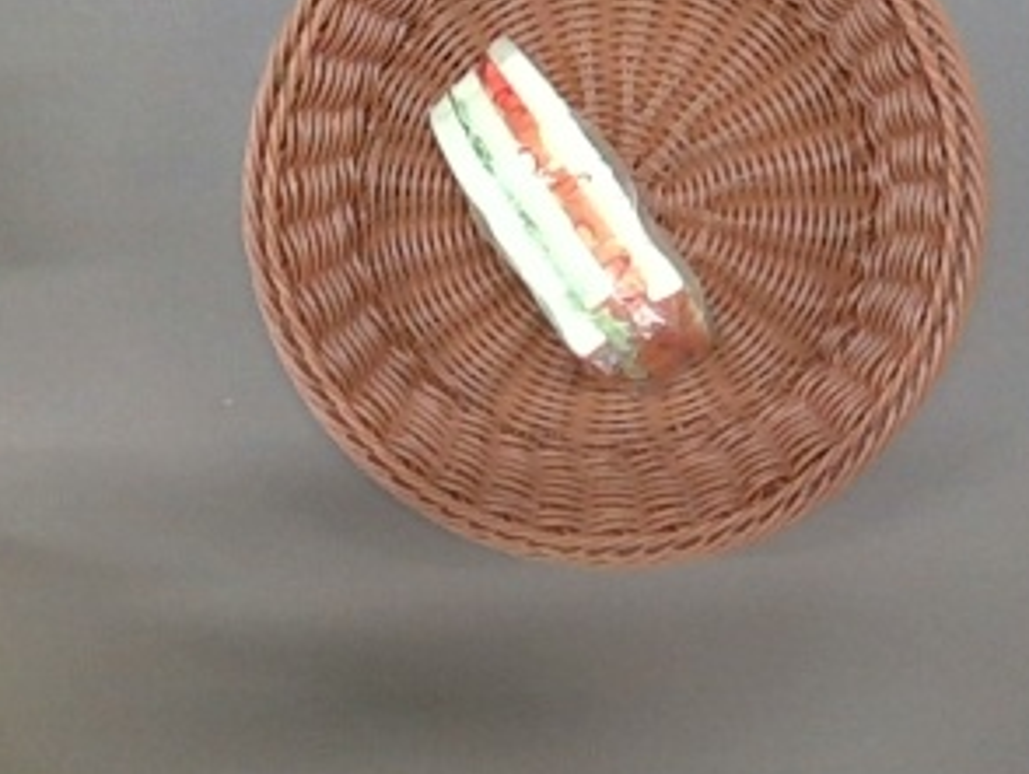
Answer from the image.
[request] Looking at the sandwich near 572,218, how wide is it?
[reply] Best guess: 5.0 cm.
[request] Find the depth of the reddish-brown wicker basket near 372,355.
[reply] I'd say 58.2 cm.
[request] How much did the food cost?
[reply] The photo can't tell me its price.
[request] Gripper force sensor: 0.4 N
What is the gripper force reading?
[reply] It reads 0.4 N.
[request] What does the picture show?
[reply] A wrapped sandwich lies in a round, reddish-brown wicker basket on a plain grey surface.
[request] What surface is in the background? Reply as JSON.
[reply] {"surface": "plain grey surface"}
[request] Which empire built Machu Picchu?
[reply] The Inca Empire built Machu Picchu in the 15th century.
